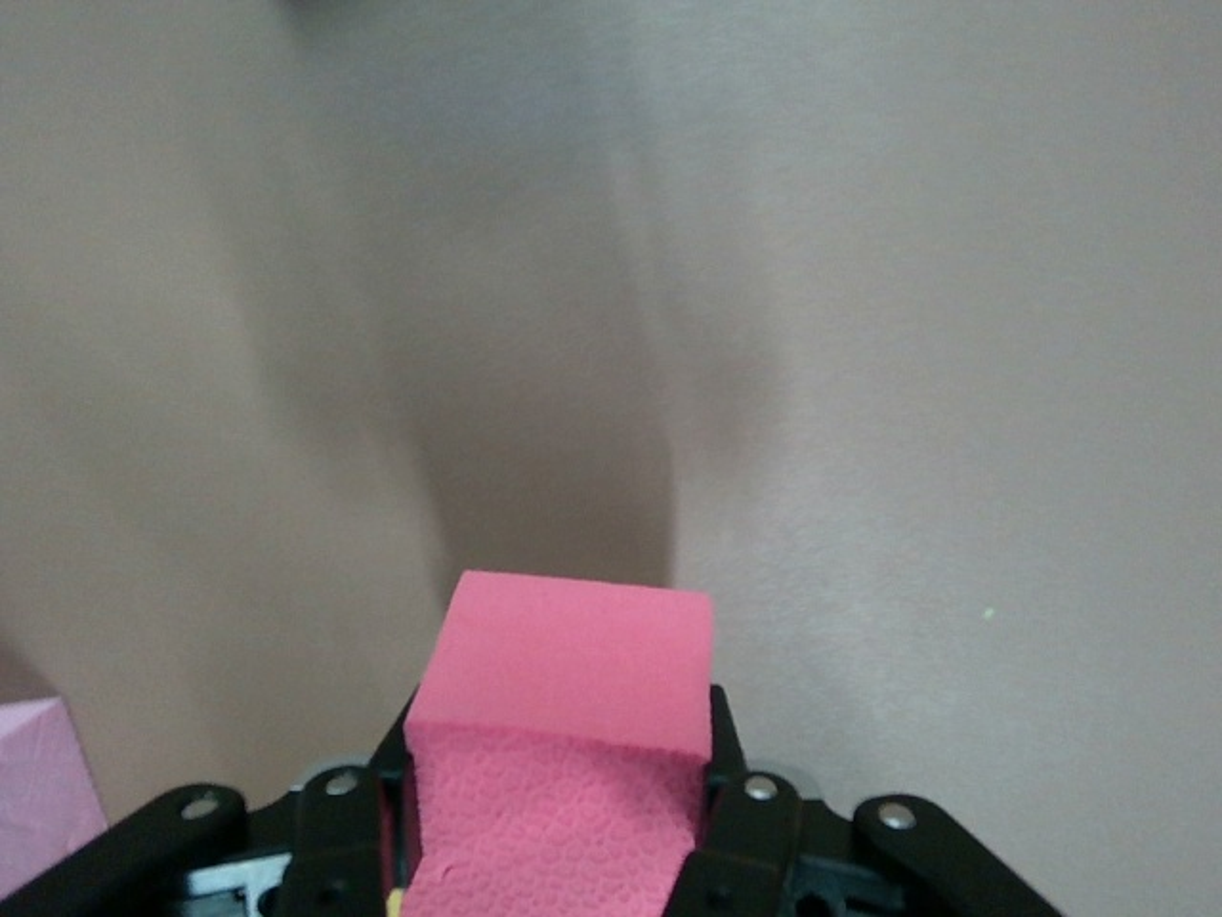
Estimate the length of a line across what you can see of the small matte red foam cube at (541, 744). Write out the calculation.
Actual size ~ 5.3 cm
Edges: (407, 743), (710, 746)
Apparent size = sqrt((710 - 407)**2 + (746 - 743)**2) = 303 px
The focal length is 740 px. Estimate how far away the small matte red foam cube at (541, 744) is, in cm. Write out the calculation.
Distance = focal length * actual size / apparent size = 740 * 5.3 / 303 = 12.9 cm
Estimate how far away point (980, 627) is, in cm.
20.9
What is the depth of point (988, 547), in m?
0.204
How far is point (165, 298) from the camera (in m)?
0.213
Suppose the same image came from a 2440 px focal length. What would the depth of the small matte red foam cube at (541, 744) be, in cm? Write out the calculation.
Distance = focal length * actual size / apparent size = 2440 * 5.3 / 303 = 42.7 cm
